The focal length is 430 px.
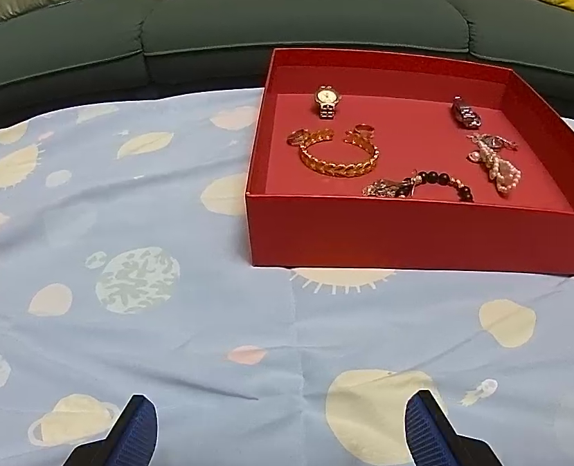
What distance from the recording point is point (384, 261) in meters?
0.23

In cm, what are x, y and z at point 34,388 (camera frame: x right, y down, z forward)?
(-12.5, 7.3, 17.6)

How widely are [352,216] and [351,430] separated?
0.328 ft

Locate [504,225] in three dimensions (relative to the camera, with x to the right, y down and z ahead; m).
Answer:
(0.114, -0.007, 0.205)

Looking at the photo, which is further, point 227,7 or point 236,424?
point 227,7

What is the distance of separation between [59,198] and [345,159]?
0.22 metres

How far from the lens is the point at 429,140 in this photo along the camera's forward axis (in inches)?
13.51

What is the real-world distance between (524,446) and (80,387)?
0.21 metres

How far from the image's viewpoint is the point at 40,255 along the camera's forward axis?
0.25 meters

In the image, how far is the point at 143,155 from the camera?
0.33 metres

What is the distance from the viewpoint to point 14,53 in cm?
81.7

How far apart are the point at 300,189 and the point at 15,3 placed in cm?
130.3

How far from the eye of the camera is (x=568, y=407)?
16.5 centimetres

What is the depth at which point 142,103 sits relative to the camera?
0.41m

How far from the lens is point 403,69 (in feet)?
1.26

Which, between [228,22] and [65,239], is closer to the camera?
[65,239]

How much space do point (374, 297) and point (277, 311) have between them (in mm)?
51

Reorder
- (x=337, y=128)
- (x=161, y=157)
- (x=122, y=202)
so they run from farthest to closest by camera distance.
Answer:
(x=337, y=128), (x=161, y=157), (x=122, y=202)

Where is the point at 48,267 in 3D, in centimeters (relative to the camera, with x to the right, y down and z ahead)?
(-15.1, 1.8, 24.1)

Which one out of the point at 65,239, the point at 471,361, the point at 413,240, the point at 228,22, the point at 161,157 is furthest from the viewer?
the point at 228,22

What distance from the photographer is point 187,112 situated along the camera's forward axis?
0.38m

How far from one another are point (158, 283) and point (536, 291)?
218 millimetres
